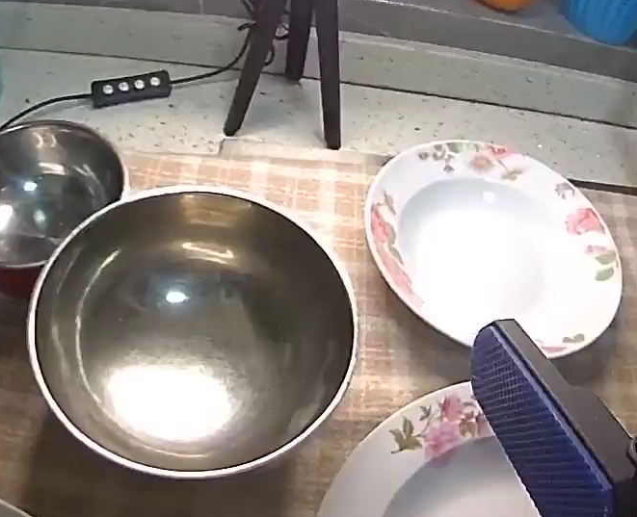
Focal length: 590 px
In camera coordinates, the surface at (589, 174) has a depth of 51.2 centimetres.
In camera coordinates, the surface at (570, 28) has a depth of 50.8 centimetres.
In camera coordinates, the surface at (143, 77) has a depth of 47.0 centimetres.
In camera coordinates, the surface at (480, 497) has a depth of 28.9 centimetres.
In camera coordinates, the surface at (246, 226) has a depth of 29.5 centimetres.
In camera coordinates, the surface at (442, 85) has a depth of 53.3 centimetres.
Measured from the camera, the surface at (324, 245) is 28.3 centimetres away.
